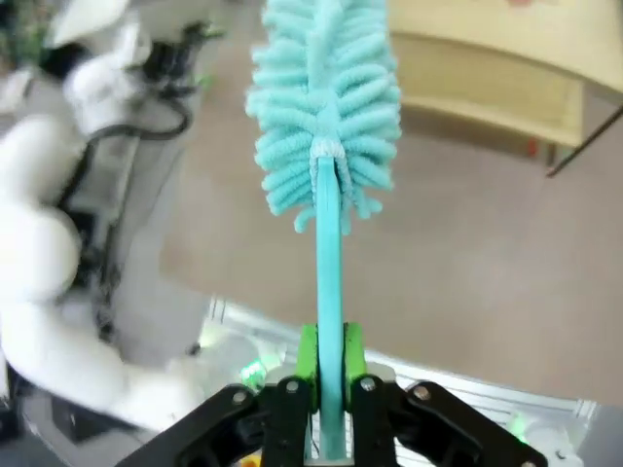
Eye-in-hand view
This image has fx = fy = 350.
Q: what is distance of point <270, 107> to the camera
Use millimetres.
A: 133 millimetres
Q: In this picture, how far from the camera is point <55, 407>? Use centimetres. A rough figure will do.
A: 155 centimetres
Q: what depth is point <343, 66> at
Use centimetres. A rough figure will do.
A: 13 centimetres
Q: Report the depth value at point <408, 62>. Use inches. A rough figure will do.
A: 19 inches
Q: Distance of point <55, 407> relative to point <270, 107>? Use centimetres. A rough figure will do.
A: 233 centimetres
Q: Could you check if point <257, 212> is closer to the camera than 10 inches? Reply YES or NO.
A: NO
